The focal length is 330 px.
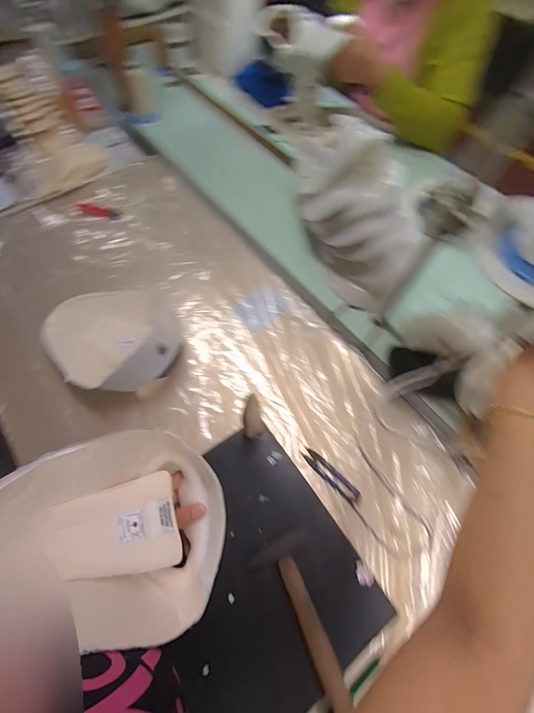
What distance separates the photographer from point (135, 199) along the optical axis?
0.729 meters

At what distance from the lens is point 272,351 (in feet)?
1.904

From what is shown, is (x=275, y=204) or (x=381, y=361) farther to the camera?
(x=275, y=204)

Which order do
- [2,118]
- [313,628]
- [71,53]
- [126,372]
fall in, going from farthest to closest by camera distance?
1. [71,53]
2. [2,118]
3. [126,372]
4. [313,628]

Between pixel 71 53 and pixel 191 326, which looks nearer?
pixel 191 326

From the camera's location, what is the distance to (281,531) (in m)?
0.431

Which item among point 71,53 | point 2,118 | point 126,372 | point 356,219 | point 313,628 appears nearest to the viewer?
point 313,628

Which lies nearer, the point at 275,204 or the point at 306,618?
the point at 306,618

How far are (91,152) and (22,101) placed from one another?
27.6 cm

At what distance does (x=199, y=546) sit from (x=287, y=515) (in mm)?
126

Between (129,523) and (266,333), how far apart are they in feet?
1.181

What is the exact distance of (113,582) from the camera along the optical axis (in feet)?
0.978

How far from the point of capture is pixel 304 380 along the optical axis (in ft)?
1.829

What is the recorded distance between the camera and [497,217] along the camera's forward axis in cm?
32.8

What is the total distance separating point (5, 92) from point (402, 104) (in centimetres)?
102.3

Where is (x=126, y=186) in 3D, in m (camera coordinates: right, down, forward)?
(-0.314, -0.378, 0.735)

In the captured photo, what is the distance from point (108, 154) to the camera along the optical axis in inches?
31.71

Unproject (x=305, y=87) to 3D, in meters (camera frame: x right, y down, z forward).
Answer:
(0.087, -0.604, 0.741)

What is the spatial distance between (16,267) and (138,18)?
0.881 meters

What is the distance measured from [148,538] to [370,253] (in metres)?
0.500

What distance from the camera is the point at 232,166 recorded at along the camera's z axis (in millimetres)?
930

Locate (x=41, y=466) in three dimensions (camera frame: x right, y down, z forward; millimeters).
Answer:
(-197, 96, 288)

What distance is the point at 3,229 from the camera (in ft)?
2.291
